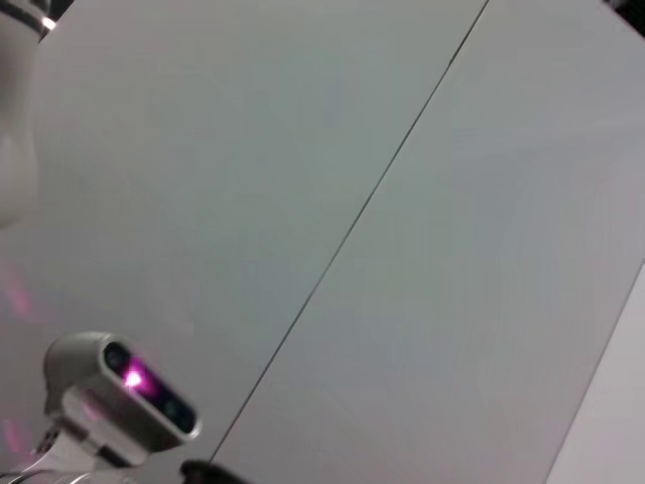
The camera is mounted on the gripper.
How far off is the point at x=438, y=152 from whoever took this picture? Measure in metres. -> Roughly 0.788 m.
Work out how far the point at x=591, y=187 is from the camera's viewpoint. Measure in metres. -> Roughly 0.847 m.
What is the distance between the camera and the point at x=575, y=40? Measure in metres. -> Roughly 0.853 m.
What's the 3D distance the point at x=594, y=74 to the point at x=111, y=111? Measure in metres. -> Roughly 0.642 m.
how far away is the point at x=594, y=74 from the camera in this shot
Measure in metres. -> Roughly 0.858 m.
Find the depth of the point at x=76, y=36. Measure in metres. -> Roughly 0.683 m.
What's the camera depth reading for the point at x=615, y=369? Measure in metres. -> Roughly 0.794 m.
